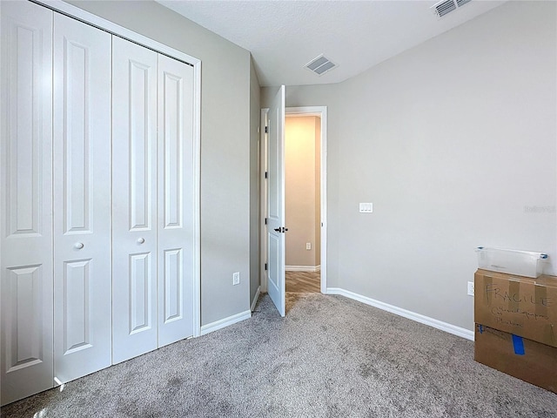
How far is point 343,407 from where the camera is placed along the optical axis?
1.29 metres

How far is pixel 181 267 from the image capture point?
191 centimetres

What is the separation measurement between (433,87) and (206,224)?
235cm

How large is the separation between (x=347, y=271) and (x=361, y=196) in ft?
3.01

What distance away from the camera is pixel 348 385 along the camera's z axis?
4.77 feet

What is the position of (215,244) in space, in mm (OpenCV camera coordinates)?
(-545, 304, 2092)

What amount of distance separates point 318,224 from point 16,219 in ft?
11.7

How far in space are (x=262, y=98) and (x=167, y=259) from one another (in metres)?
2.26

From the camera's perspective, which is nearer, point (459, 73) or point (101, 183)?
point (101, 183)

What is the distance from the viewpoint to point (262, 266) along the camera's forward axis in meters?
3.10

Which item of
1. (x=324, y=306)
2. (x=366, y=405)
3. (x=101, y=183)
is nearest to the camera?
(x=366, y=405)

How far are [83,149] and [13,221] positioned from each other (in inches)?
20.8

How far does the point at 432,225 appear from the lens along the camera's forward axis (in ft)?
7.23

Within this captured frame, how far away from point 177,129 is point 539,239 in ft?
8.86

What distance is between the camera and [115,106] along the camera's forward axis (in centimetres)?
160

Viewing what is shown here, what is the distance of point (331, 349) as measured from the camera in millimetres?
1831

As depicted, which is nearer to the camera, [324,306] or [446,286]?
[446,286]

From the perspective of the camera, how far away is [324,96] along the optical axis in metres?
3.02

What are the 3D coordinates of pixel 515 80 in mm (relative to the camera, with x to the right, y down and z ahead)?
(1706, -923, 1743)

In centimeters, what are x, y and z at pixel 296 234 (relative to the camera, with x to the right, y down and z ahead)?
(31, 45, 425)

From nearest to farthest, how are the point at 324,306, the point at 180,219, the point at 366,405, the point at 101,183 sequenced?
the point at 366,405 < the point at 101,183 < the point at 180,219 < the point at 324,306

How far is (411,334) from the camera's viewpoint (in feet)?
6.72
